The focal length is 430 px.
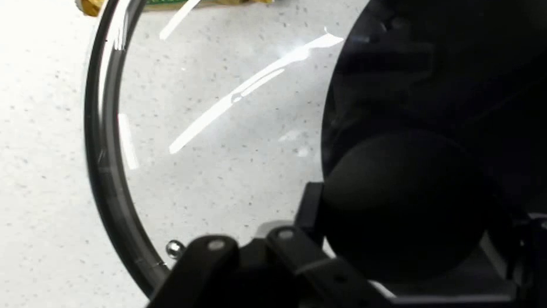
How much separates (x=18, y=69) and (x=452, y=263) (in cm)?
31.2

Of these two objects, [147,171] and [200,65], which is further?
[147,171]

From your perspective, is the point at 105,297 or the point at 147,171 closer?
the point at 147,171

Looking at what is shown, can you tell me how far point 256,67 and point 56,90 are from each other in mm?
143

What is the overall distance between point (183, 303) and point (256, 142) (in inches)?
8.96

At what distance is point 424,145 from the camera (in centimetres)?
13.9

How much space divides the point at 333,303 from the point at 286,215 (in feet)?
0.84

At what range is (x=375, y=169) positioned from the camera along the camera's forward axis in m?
0.14

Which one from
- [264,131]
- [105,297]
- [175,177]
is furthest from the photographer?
[105,297]

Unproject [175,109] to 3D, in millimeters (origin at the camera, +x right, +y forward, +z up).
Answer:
(-70, 317, 32)

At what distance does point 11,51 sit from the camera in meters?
0.31

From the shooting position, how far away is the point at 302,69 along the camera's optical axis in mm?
297

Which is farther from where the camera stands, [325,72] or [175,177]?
[175,177]

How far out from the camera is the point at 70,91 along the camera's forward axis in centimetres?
32.1

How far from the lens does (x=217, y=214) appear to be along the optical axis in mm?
345

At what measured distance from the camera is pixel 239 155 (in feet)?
1.07

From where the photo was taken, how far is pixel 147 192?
0.34 metres

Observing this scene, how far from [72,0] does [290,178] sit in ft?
0.62

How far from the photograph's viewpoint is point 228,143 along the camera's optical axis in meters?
0.32

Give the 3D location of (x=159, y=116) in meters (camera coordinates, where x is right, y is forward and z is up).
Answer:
(-0.082, 0.320, 0.027)

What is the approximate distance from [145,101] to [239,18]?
0.297 ft

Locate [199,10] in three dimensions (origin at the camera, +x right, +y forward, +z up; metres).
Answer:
(-0.048, 0.291, 0.095)

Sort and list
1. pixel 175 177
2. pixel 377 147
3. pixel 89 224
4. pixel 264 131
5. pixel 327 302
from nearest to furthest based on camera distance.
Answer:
1. pixel 327 302
2. pixel 377 147
3. pixel 264 131
4. pixel 175 177
5. pixel 89 224
